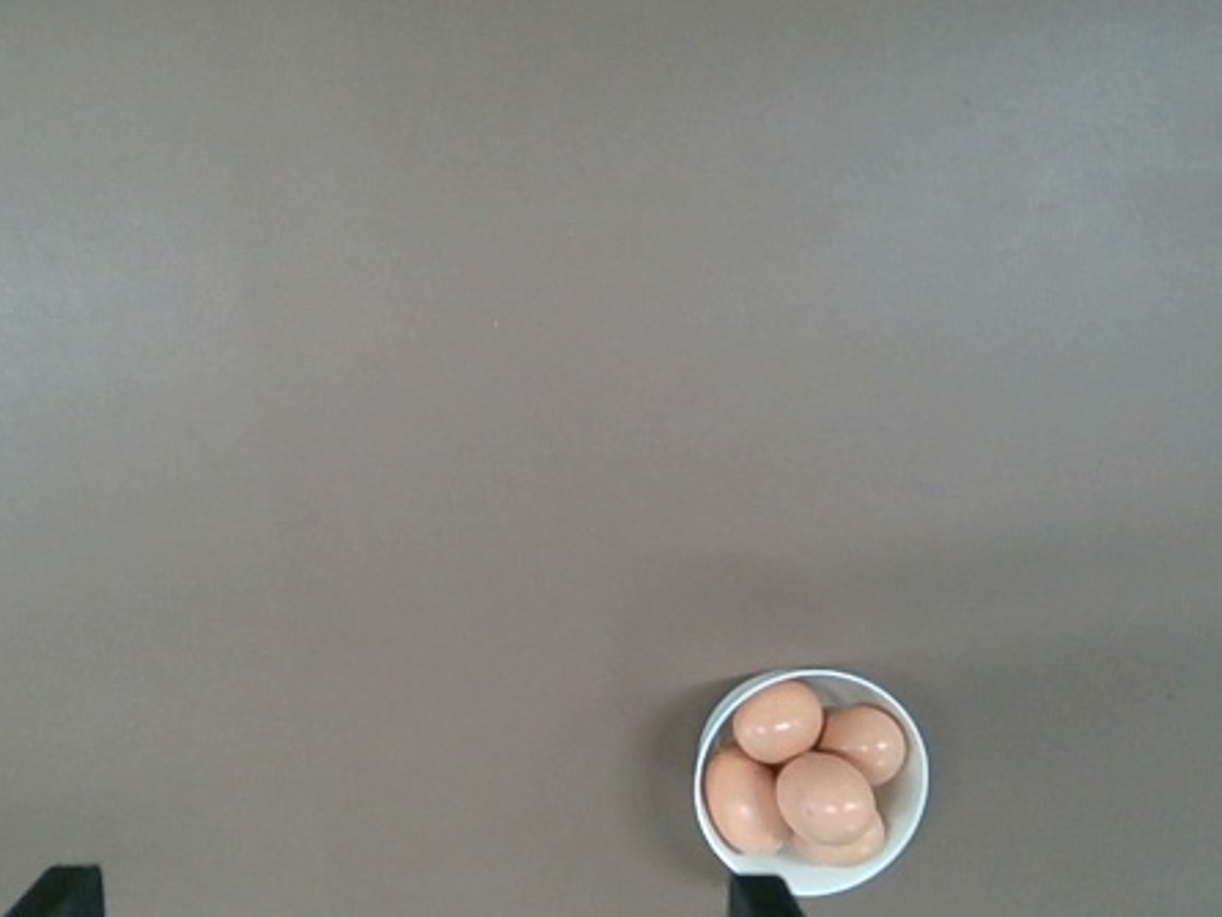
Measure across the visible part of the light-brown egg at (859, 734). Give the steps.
Actual size ≈ 4.0 cm
Edges: (831, 715), (901, 763)
Size in the image = √((901 - 831)² + (763 - 715)²) = 85 px
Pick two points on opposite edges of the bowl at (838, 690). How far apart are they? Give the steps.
Actual size ≈ 11.5 cm
Edges: (811, 671), (811, 896)
Size in the image = 896 - 671 = 225 px
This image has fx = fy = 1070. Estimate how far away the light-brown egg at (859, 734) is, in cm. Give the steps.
Depth = focal length · actual size / size in the image = 1070 · 4.0 / 85 = 50.4 cm
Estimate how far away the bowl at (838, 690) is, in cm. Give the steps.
Depth = focal length · actual size / size in the image = 1070 · 11.5 / 225 = 54.7 cm
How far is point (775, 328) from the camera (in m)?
0.552
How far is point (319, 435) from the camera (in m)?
0.554
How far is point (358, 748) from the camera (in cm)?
57.4
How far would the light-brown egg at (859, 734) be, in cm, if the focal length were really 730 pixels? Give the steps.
Depth = focal length · actual size / size in the image = 730 · 4.0 / 85 = 34.4 cm
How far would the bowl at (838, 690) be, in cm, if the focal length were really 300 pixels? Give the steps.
Depth = focal length · actual size / size in the image = 300 · 11.5 / 225 = 15.3 cm
